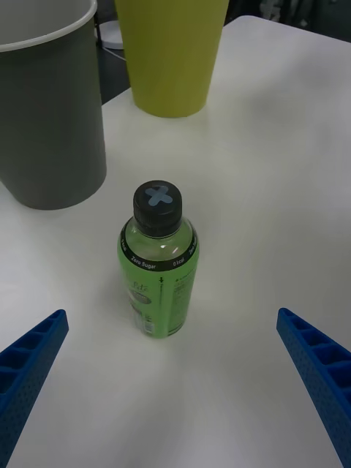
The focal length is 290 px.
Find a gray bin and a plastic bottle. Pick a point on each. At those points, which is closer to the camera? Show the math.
Gray bin: pixel (47, 118), depth ≈ 31.1 cm
Plastic bottle: pixel (156, 278), depth ≈ 20.0 cm
Compare the depths: 20.0 < 31.1
Closer to the camera: plastic bottle
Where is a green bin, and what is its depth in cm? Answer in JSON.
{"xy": [172, 51], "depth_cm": 46.0}
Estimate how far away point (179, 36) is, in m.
0.44
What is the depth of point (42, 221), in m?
0.42
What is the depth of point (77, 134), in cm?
35.1
